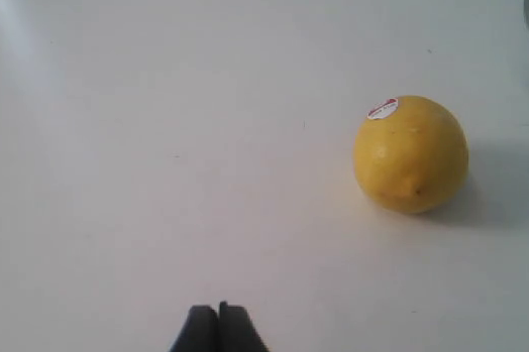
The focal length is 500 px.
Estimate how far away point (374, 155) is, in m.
0.246
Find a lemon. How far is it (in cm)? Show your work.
Position in the image: (411, 154)
Endpoints: (411, 96), (411, 214)
Apparent span = 214 - 96 = 118 px
True span ≈ 5.9 cm
Depth = focal length * true span / apparent span = 500 * 5.9 / 118 = 25.0 cm
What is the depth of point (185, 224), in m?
0.281
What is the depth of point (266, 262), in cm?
25.8
